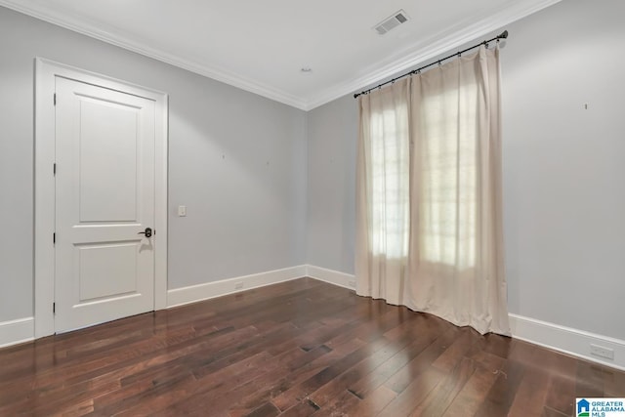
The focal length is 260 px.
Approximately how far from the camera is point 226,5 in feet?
8.05

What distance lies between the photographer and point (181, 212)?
10.9 feet

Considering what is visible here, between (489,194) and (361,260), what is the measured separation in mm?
1757

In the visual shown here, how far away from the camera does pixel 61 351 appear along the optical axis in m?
2.25

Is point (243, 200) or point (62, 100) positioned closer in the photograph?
point (62, 100)

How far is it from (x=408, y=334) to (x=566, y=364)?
1.17m

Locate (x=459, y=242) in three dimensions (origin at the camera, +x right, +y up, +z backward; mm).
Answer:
(1560, -363, -2762)

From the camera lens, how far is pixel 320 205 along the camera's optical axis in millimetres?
4508

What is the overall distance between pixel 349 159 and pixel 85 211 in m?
3.34

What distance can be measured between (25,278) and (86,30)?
2.52 m

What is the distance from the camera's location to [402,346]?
2.33 metres

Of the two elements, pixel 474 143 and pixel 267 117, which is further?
pixel 267 117

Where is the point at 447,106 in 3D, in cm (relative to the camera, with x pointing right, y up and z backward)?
(149, 112, -287)

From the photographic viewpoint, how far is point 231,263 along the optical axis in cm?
379

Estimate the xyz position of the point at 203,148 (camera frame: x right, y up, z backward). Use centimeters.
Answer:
(-147, 81, -352)

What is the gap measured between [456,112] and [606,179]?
4.41ft

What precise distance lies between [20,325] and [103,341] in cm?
74

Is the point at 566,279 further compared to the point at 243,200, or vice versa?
the point at 243,200

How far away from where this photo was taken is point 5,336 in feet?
7.56

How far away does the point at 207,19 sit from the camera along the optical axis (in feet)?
8.65

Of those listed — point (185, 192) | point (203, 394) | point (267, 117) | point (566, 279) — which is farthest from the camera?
point (267, 117)

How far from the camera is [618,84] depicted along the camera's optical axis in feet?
6.71

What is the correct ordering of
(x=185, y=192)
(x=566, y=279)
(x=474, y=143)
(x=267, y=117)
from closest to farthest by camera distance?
(x=566, y=279) < (x=474, y=143) < (x=185, y=192) < (x=267, y=117)
